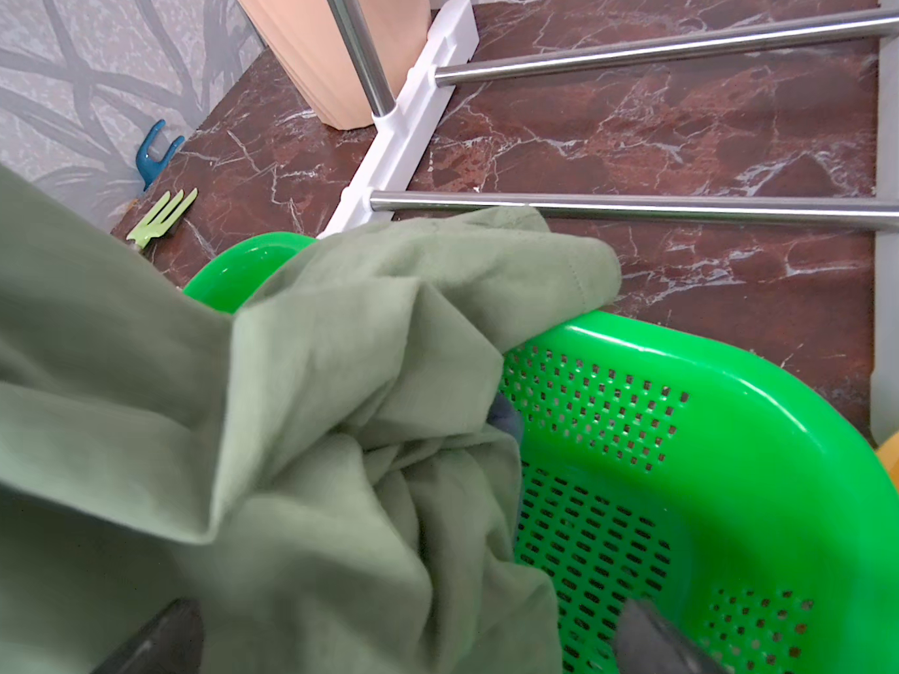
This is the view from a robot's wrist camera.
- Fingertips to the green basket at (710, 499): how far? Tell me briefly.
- The gap is 172 mm.
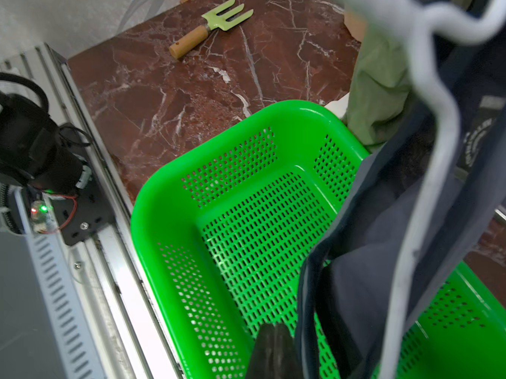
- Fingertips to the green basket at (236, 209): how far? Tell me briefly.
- The gap is 284 mm.
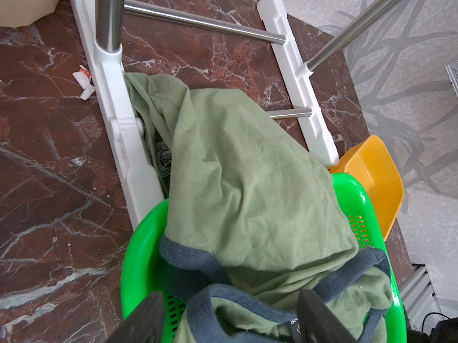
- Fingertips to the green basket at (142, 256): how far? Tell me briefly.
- The gap is 89 mm.
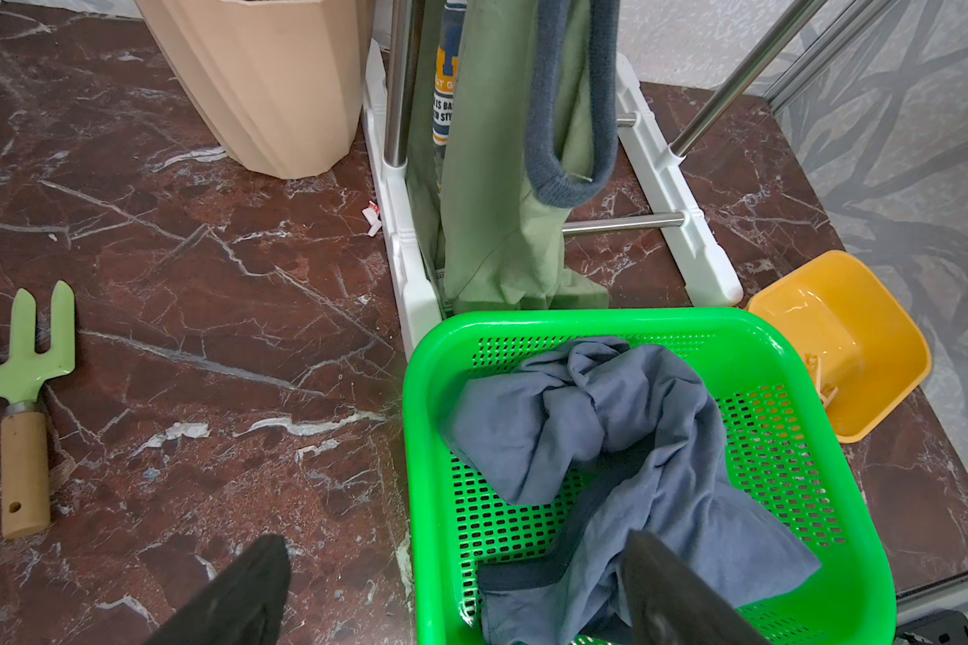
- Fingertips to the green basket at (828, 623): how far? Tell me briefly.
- The gap is 392 mm.
